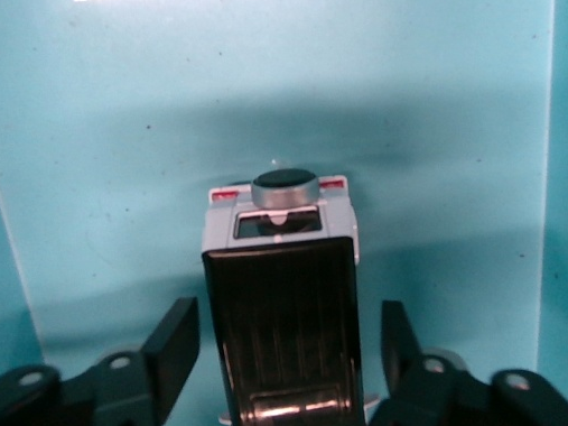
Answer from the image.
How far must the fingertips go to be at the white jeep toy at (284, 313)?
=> approx 3.7 centimeters
